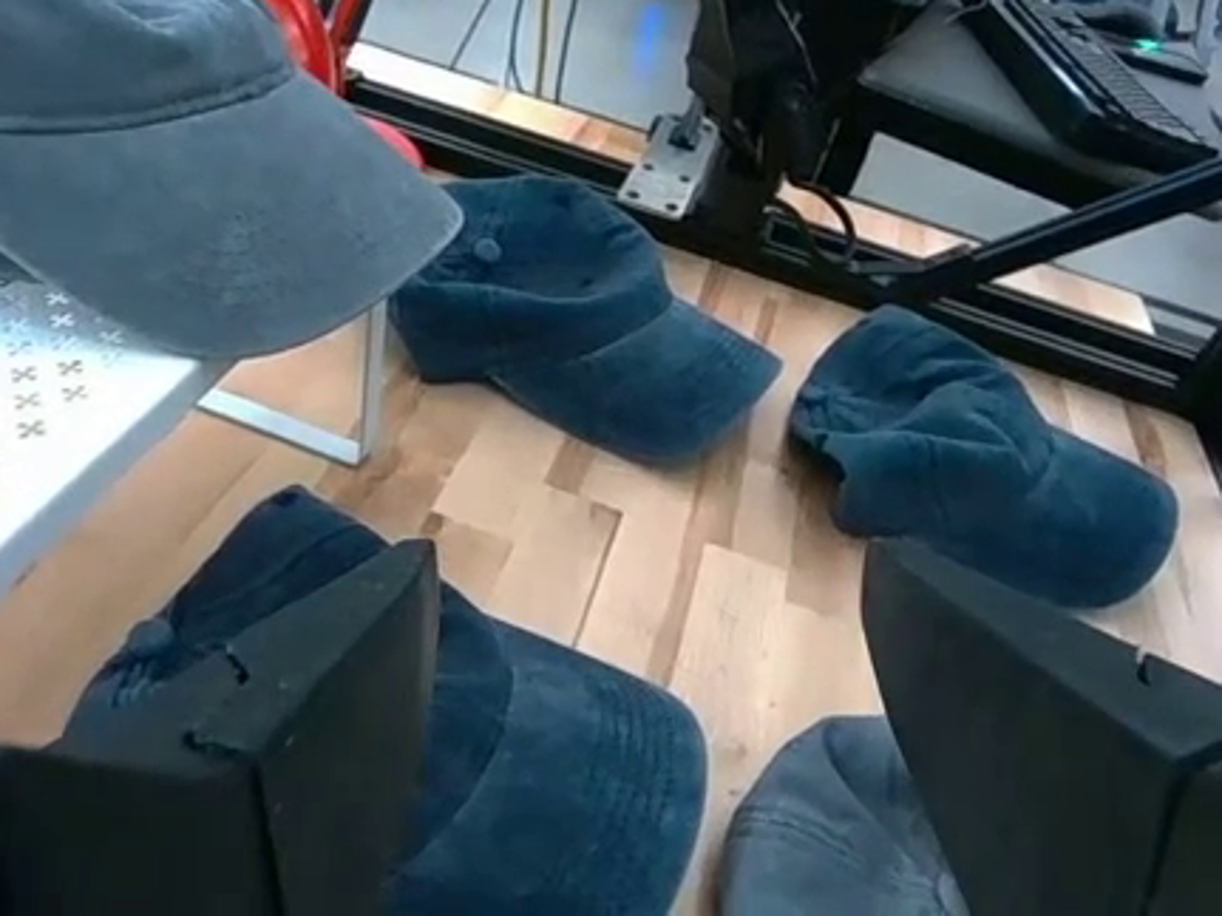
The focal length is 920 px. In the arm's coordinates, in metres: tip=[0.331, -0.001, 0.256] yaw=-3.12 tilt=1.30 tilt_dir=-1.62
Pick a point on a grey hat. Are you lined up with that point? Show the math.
Grey hat: pixel (35, 38)
Going straight down, the gripper lands: below the image
Error right in the image: about -0.146 m
Error up in the image: about 0.165 m
Image right, in the arm's axes = (cos(yaw), sin(yaw)) = (cos(-3.12), sin(-3.12)) = (-1.000, -0.022)
Image up, in the arm's axes = (-sin(yaw), cos(yaw)) = (0.022, -1.000)
Move = error right * image right + error up * image up = -0.146 * (-1.000, -0.022) + 0.165 * (0.022, -1.000) = (0.150, -0.162) m
Goal = tip + move = (0.331, -0.001) + (0.150, -0.162) = (0.481, -0.163) m
Distance to move = sqrt(0.150^2 + (-0.162)^2) = 0.221 m
Lined up (within 0.02 m)? 0.221 >= 0.02, so no
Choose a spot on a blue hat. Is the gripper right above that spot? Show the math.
Blue hat: pixel (565, 758)
Going straight down, the gripper lands: below the image
Error right in the image: about 0.037 m
Error up in the image: about 0.106 m
Image right, in the arm's axes = (cos(yaw), sin(yaw)) = (cos(-3.12), sin(-3.12)) = (-1.000, -0.022)
Image up, in the arm's axes = (-sin(yaw), cos(yaw)) = (0.022, -1.000)
Move = error right * image right + error up * image up = 0.037 * (-1.000, -0.022) + 0.106 * (0.022, -1.000) = (-0.035, -0.107) m
Goal = tip + move = (0.331, -0.001) + (-0.035, -0.107) = (0.296, -0.108) m
Distance to move = sqrt((-0.035)^2 + (-0.107)^2) = 0.113 m
Lined up (within 0.02 m)? 0.113 >= 0.02, so no
